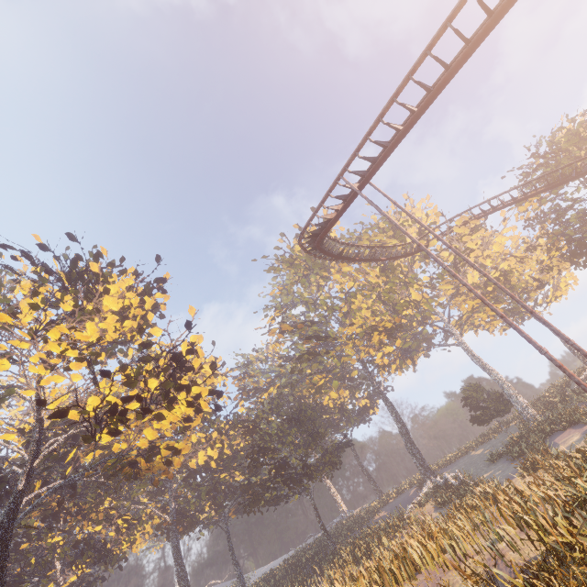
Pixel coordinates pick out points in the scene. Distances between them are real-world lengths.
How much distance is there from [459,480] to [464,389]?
40.7 ft

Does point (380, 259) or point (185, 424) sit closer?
point (185, 424)

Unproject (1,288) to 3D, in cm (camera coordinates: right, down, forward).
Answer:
(-1858, -32, 1867)

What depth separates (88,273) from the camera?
23.7m

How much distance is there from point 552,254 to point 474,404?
18.5 m

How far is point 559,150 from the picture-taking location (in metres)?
29.0

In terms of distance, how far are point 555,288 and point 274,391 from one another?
48963mm

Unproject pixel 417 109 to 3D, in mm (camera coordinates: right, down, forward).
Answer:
(5472, -8096, 12922)

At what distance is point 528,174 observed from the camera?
34.3m

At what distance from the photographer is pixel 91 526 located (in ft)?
98.8

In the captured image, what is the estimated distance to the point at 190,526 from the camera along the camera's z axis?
37.1 m

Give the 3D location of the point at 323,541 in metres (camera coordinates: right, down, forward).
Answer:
(4.30, 35.77, 42.31)

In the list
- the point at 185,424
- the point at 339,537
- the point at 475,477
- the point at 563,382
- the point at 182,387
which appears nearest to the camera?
the point at 182,387

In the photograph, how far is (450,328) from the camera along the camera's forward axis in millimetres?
38156

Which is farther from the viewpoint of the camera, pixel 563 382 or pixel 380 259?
pixel 563 382

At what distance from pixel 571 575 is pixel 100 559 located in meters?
40.8

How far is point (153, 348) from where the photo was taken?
5325 cm

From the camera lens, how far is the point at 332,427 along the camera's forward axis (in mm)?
48875

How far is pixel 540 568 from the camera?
24.6ft

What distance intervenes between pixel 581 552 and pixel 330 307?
30.8 metres

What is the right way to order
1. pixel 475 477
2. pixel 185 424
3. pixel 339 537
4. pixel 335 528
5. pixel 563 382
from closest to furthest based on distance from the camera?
pixel 185 424 → pixel 475 477 → pixel 563 382 → pixel 339 537 → pixel 335 528

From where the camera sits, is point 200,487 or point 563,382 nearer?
point 563,382

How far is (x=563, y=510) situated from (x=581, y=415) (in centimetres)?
2025
